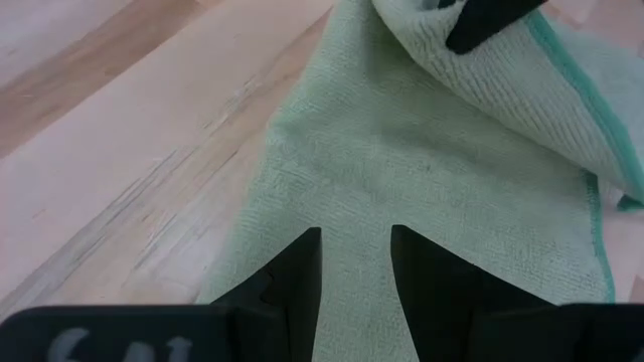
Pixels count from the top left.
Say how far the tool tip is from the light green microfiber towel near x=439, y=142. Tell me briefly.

The light green microfiber towel near x=439, y=142 lies roughly 8.3 cm from the fingertips.

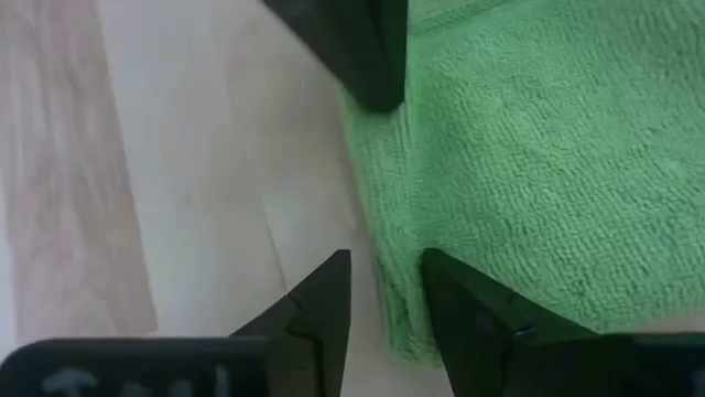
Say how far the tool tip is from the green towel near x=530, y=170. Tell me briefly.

The green towel near x=530, y=170 lies roughly 5.3 cm from the fingertips.

